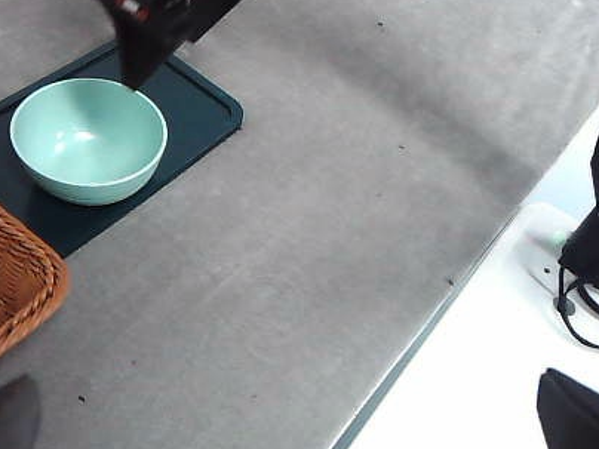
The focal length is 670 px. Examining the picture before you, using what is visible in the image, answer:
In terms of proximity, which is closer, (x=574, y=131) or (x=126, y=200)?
(x=126, y=200)

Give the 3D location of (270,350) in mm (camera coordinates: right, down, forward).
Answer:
(-23, 99, 524)

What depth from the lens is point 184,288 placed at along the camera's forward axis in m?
0.542

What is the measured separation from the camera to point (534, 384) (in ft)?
1.811

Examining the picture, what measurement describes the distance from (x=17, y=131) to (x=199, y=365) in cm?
23.5

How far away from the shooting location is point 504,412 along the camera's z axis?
20.91 inches

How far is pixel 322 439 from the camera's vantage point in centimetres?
49.0

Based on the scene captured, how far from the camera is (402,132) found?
2.313 ft

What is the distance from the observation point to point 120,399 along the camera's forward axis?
47.9 centimetres

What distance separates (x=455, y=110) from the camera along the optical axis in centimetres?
74.3

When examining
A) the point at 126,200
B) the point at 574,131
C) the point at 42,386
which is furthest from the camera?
the point at 574,131

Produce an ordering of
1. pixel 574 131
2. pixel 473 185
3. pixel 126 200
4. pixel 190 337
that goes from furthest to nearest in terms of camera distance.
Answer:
pixel 574 131 → pixel 473 185 → pixel 126 200 → pixel 190 337

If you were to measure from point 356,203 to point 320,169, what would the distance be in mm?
50

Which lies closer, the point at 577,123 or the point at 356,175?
the point at 356,175

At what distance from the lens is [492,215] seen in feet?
2.162

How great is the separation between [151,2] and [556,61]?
55.6 cm

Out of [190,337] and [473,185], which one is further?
[473,185]

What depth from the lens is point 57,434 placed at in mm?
455

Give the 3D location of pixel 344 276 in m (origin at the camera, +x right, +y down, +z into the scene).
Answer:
(0.039, 0.045, 0.580)

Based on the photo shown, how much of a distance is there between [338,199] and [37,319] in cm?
29.8

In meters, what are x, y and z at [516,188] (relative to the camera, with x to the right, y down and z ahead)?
(0.221, -0.036, 0.689)

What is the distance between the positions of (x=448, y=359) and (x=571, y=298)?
0.465 feet

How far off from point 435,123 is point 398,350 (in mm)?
282
